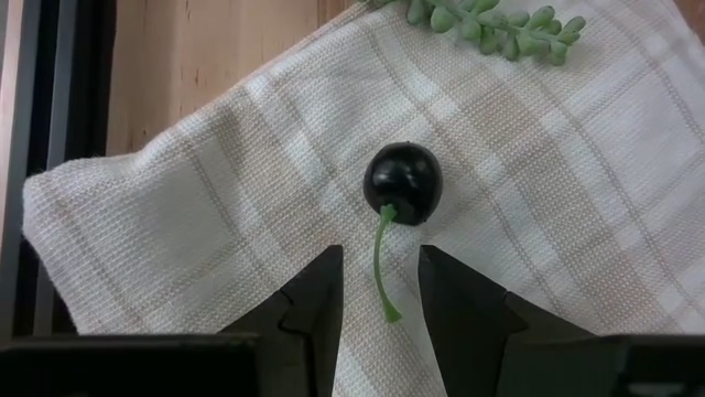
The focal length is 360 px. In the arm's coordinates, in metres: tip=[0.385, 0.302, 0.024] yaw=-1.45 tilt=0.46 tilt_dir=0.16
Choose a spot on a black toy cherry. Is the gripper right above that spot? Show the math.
Black toy cherry: at (402, 181)
Going straight down, the gripper lands at: (386, 262)
Offset right in the image: about 0.004 m
Offset up in the image: about 0.025 m
Image right, in the arm's axes = (cos(yaw), sin(yaw)) = (cos(-1.45), sin(-1.45)) = (0.121, -0.993)
Image up, in the arm's axes = (-sin(yaw), cos(yaw)) = (0.993, 0.121)
Move = offset right * image right + offset up * image up = 0.004 * (0.121, -0.993) + 0.025 * (0.993, 0.121) = (0.025, -0.001) m
Goal = tip + move = (0.385, 0.302) + (0.025, -0.001) = (0.410, 0.301) m
Length of the move = sqrt(0.025^2 + (-0.001)^2) = 0.025 m
Lined up (within 0.02 m)? 0.025 >= 0.02, so no
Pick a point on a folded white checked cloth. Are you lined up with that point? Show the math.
Folded white checked cloth: at (220, 210)
Going straight down, the gripper lands at: (386, 262)
Offset right in the image: about -0.054 m
Offset up in the image: about 0.018 m
Image right, in the arm's axes = (cos(yaw), sin(yaw)) = (cos(-1.45), sin(-1.45)) = (0.121, -0.993)
Image up, in the arm's axes = (-sin(yaw), cos(yaw)) = (0.993, 0.121)
Move = offset right * image right + offset up * image up = -0.054 * (0.121, -0.993) + 0.018 * (0.993, 0.121) = (0.011, 0.056) m
Goal = tip + move = (0.385, 0.302) + (0.011, 0.056) = (0.396, 0.358) m
Length of the move = sqrt(0.011^2 + 0.056^2) = 0.057 m
Lined up (within 0.02 m)? 0.057 >= 0.02, so no
